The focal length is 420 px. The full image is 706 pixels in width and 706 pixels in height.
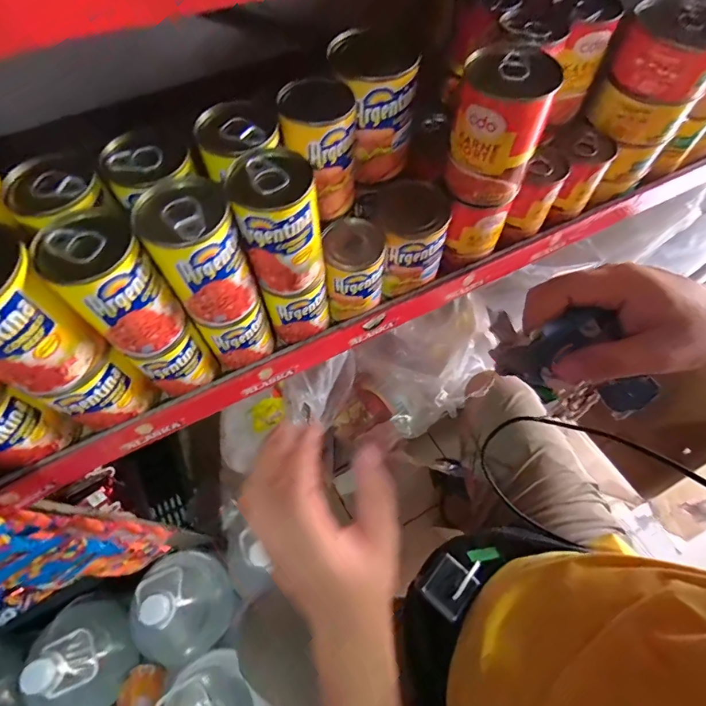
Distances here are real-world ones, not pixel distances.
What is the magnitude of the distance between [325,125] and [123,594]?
2.875ft

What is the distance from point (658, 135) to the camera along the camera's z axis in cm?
37.5

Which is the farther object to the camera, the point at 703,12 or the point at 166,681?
the point at 166,681

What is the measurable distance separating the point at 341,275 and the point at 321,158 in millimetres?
88

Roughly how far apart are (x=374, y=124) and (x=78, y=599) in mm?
906

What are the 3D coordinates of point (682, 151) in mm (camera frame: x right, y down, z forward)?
(341, -209, 431)

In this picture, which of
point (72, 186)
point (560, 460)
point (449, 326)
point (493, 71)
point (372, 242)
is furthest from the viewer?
point (449, 326)

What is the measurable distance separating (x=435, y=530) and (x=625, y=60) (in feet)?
3.258

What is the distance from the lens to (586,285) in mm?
269

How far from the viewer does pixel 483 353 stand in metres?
0.730

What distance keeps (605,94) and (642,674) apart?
18.24 inches

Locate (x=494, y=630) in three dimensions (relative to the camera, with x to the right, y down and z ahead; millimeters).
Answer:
(125, 245, 367)

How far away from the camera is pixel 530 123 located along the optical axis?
286 millimetres

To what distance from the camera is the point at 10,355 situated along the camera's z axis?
22.7 centimetres

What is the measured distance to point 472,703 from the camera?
358 mm

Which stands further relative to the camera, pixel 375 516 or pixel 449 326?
pixel 449 326

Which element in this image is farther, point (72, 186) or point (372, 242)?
point (372, 242)

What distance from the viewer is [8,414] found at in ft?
0.916

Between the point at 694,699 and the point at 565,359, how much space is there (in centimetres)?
22.3

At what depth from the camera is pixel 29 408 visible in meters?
0.294

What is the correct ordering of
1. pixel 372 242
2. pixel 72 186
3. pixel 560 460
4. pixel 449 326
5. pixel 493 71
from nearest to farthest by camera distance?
pixel 72 186 < pixel 493 71 < pixel 372 242 < pixel 560 460 < pixel 449 326

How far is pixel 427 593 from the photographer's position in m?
0.456

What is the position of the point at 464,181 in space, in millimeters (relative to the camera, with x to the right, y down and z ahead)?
(90, -139, 336)
